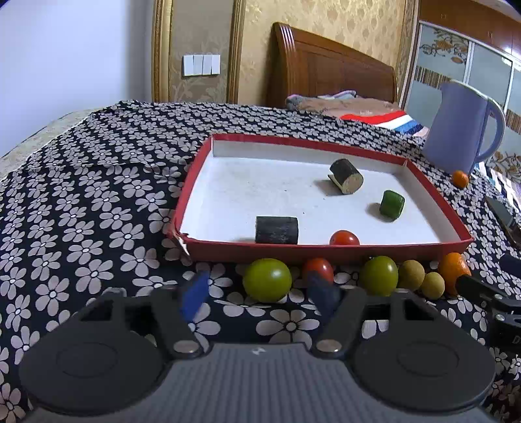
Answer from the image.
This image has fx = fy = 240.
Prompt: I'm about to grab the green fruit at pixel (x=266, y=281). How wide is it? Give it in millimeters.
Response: 34 mm

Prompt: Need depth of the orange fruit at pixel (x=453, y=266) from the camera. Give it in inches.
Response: 6.9 in

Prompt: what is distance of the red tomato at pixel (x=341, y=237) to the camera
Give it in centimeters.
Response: 20.4 cm

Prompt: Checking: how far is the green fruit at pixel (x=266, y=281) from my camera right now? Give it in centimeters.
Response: 16.0 cm

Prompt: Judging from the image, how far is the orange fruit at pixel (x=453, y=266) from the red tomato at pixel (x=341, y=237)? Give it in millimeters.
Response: 123 mm

